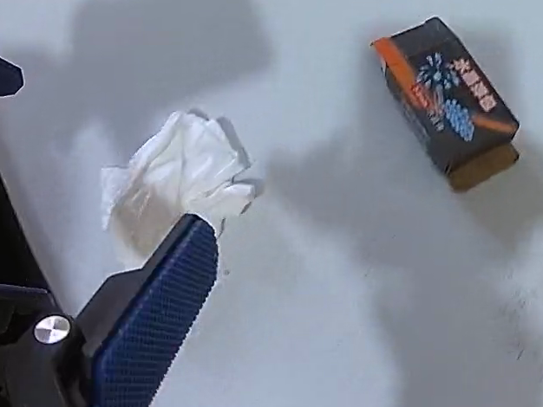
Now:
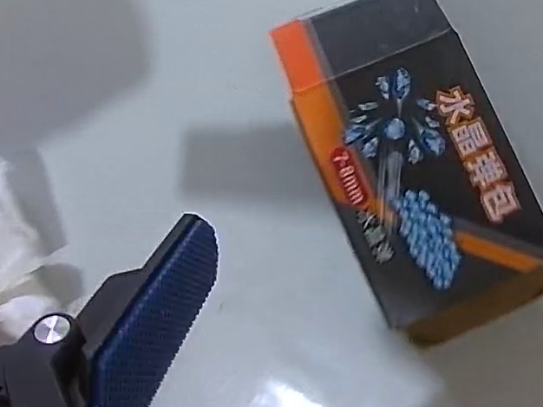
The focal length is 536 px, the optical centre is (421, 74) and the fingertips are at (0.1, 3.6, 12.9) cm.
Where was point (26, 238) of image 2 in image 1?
[233, 156]
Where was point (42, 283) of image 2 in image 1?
[240, 183]
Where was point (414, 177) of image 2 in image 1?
[448, 94]
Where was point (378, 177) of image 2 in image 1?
[433, 96]
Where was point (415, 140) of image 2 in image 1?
[446, 80]
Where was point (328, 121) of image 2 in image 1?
[406, 75]
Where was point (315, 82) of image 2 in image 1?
[398, 61]
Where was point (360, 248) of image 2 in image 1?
[424, 134]
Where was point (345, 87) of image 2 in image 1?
[412, 61]
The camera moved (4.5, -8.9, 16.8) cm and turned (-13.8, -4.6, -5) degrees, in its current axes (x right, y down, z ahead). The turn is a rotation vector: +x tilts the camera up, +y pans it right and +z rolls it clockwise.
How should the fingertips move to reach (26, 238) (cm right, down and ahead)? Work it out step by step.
In image 1: (233, 156)
Lens distortion: too large to triangulate
Depth ≈ 13.5 cm
Right of the camera ≈ -13.0 cm
Down from the camera ≈ 5.4 cm
Offset = (right, down, depth) - fingertips = (-13.0, 5.4, 13.5) - (0.1, 3.6, 12.9) = (-13.1, 1.8, 0.6) cm
Is that point where the fingertips would close? no
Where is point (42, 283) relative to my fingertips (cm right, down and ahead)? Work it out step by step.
In image 1: (240, 183)
Lens distortion: too large to triangulate
Depth ≈ 13.9 cm
Right of the camera ≈ -13.0 cm
Down from the camera ≈ 7.2 cm
Offset = (right, down, depth) - fingertips = (-13.0, 7.2, 13.9) - (0.1, 3.6, 12.9) = (-13.1, 3.6, 1.0) cm
Is that point where the fingertips would close? no
